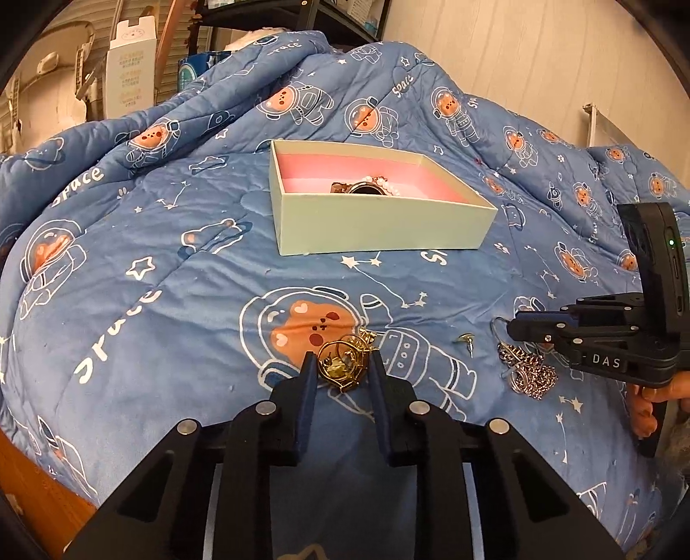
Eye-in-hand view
Q: Of the blue astronaut-bear quilt at (173, 280) and pixel (417, 172), is the latter farther from the camera? Answer yes or no.
A: yes
Q: Of pixel (371, 476) and pixel (320, 294), is the latter farther from the camera? Answer yes or no.
A: yes
Q: Of pixel (233, 293) and pixel (186, 402), is the latter farther from the camera? Answer yes or no.
A: no
Q: Of pixel (240, 313) and pixel (289, 291), is the latter farther from the camera? Answer yes or no.
A: yes
Q: Using depth, how far is pixel (320, 294) from pixel (289, 291)? Use centimeters.
A: 1.9 cm
